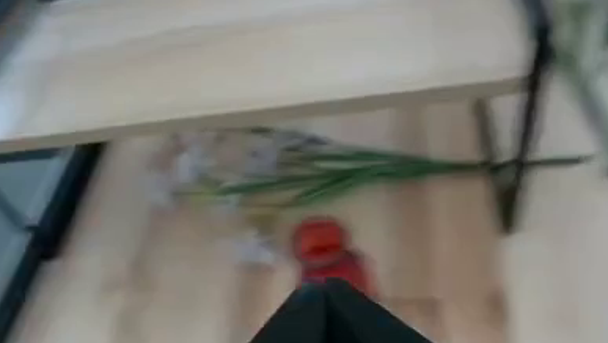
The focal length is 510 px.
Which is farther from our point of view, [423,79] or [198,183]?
[198,183]

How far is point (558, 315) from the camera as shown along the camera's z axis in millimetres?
337

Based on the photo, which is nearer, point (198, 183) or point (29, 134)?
point (29, 134)

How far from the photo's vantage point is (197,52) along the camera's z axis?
36.9 centimetres

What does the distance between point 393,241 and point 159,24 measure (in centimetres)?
25.3

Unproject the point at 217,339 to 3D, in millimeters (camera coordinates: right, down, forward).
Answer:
(-66, 127, 374)

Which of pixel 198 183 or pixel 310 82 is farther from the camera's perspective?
pixel 198 183

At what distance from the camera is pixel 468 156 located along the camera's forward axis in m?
0.443

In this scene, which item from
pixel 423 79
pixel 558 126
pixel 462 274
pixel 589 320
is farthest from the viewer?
pixel 558 126

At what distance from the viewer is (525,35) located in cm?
30.0

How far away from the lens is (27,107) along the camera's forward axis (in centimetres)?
37.1

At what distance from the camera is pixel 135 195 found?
49.6 cm

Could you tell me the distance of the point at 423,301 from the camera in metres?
0.363

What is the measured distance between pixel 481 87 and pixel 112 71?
258 millimetres

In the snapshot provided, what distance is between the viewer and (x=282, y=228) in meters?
0.431

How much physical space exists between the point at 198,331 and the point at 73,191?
220 millimetres

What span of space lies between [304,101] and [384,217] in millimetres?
151

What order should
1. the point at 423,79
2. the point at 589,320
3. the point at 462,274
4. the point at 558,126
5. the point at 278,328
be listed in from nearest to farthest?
the point at 278,328 < the point at 423,79 < the point at 589,320 < the point at 462,274 < the point at 558,126

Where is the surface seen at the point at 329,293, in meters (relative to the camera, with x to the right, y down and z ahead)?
(0.005, 0.023, 0.094)

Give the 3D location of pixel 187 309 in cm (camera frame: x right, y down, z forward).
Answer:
(-9.4, 11.1, 39.8)

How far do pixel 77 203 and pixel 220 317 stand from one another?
0.716 ft

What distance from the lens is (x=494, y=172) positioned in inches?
16.75

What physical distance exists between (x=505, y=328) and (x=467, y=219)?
0.092 meters
